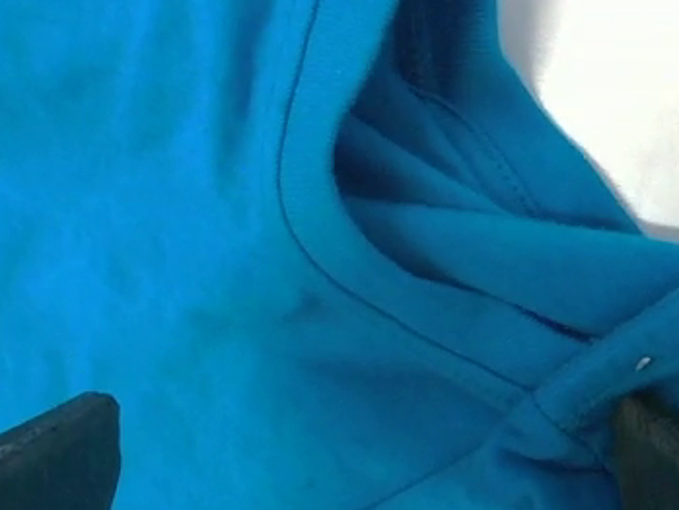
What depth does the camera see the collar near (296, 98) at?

140 mm.

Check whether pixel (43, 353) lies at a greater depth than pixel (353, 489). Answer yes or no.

Yes.

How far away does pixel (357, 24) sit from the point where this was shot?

136 mm.

